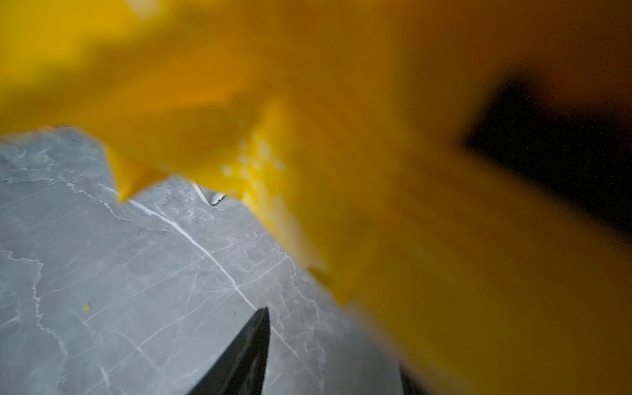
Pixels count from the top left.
What's the camera depth reading for the spot at pixel 314,375 in mm?

I'd say 149 mm.

Could you estimate how far the spot at pixel 255,380 is from the camera in mm?

79 mm, roughly.

What's the range from the camera to the spot at pixel 115,271 in mm?

The spot at pixel 115,271 sits about 211 mm away.

depth of the spot at pixel 92,201
I need it in mm.

I'd estimate 278 mm.

Quick one: depth of the spot at pixel 132,264 in mm?

It's roughly 215 mm from the lens.

which is deeper the spot at pixel 204,334 or the spot at pixel 123,290

Probably the spot at pixel 123,290.

How far does the spot at pixel 92,201 sit from the spot at pixel 123,290 in mm?

I'd say 156 mm.

